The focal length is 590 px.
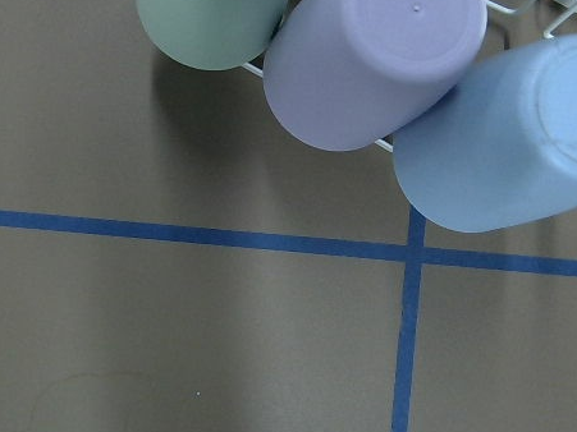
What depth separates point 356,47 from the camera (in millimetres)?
204

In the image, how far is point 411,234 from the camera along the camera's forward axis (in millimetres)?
368

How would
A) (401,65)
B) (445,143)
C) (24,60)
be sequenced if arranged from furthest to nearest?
(24,60)
(445,143)
(401,65)

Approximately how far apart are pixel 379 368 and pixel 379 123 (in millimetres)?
181

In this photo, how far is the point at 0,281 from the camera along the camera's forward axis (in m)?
0.363

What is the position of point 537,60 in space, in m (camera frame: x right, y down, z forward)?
(0.086, -0.054, 0.209)

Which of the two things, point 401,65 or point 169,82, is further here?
point 169,82

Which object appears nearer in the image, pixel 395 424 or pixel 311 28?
pixel 311 28

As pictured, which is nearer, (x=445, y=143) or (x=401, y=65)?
(x=401, y=65)

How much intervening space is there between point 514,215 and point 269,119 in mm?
166

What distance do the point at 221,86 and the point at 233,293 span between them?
0.422ft

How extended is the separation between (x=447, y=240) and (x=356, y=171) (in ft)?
0.227

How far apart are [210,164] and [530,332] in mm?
220

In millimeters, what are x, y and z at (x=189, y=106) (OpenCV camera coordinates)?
(-61, -68, 360)

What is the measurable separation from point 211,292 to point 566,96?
231 millimetres

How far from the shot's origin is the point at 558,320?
0.374 meters

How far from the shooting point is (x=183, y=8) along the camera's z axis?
240mm

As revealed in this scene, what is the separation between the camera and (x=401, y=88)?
0.212m

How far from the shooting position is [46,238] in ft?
1.188

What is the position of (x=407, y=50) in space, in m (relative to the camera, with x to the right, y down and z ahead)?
(0.041, -0.057, 0.205)

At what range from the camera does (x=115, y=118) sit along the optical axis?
1.179ft

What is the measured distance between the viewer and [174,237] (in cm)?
36.4

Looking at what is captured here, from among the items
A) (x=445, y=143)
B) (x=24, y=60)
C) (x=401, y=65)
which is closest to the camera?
(x=401, y=65)
